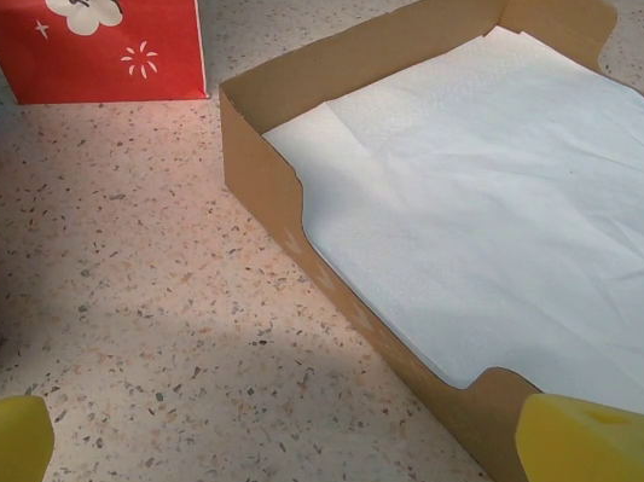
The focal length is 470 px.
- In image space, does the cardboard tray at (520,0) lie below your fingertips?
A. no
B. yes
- A. no
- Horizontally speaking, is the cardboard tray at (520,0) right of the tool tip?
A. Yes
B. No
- A. Yes
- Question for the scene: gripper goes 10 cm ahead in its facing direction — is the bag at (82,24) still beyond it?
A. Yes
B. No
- A. Yes
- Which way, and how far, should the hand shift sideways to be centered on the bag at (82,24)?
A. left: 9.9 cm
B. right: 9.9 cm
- A. left: 9.9 cm
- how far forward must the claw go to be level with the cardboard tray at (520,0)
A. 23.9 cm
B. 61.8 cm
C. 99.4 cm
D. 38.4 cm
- A. 23.9 cm
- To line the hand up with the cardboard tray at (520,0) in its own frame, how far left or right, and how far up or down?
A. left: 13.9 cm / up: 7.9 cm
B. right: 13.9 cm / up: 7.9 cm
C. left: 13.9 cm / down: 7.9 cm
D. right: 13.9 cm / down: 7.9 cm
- B. right: 13.9 cm / up: 7.9 cm
